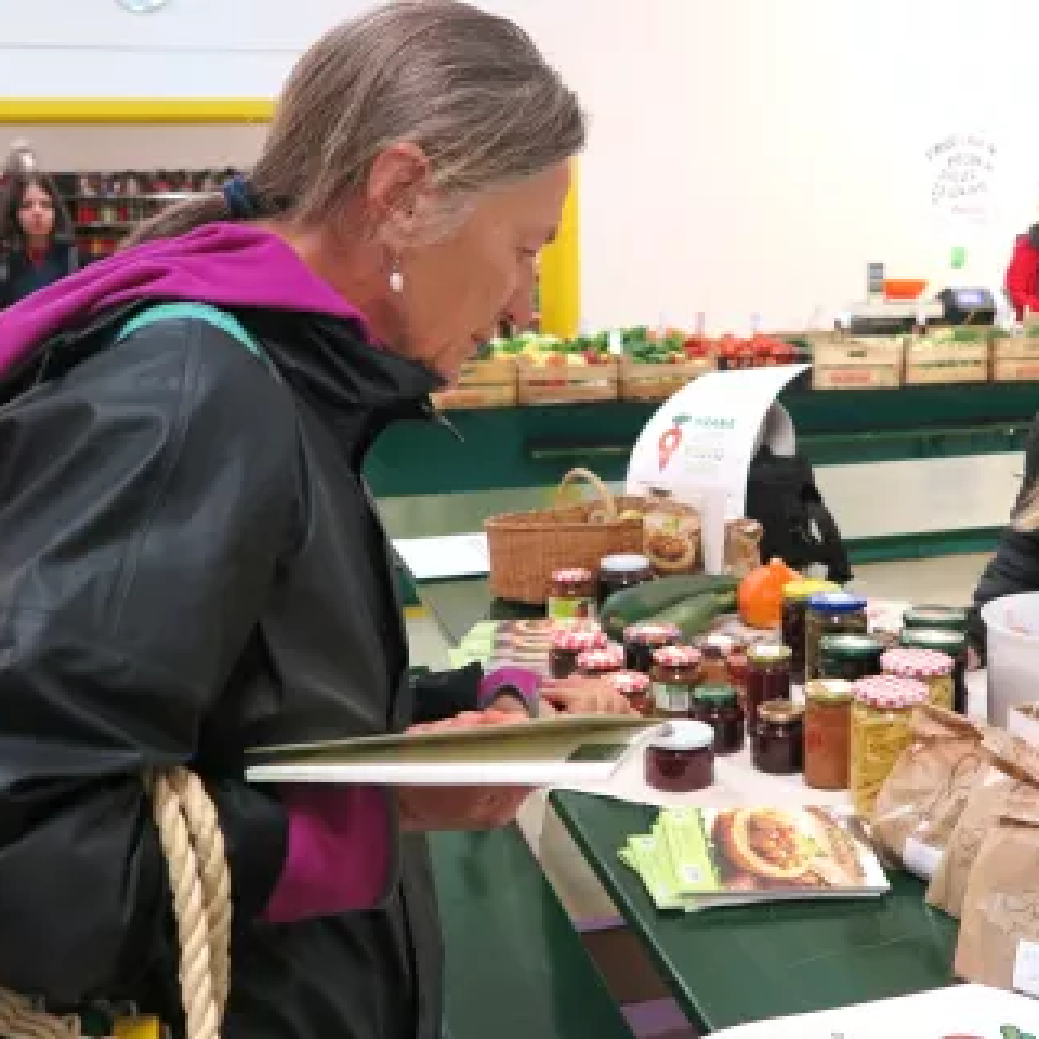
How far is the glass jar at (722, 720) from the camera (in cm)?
187.5
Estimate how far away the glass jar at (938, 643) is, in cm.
183.1
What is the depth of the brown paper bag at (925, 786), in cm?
146.1
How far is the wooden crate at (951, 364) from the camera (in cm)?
583.2
